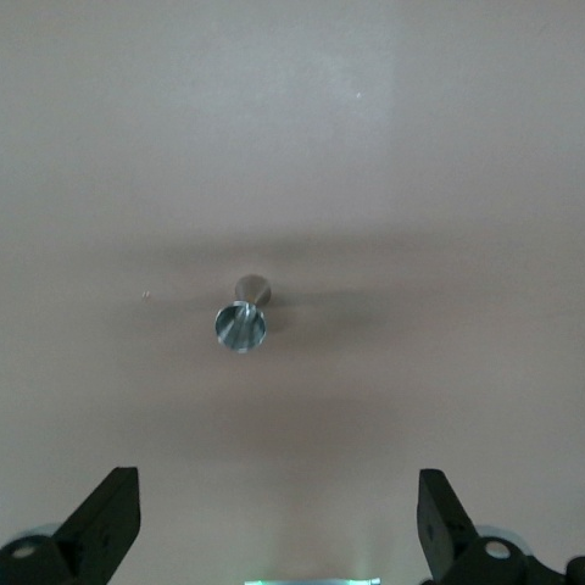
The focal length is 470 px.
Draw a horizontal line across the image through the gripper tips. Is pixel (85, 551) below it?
yes

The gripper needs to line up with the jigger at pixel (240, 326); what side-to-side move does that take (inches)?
2.2 in left

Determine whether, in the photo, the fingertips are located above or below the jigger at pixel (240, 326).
below

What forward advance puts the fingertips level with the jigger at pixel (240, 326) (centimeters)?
28.0 cm

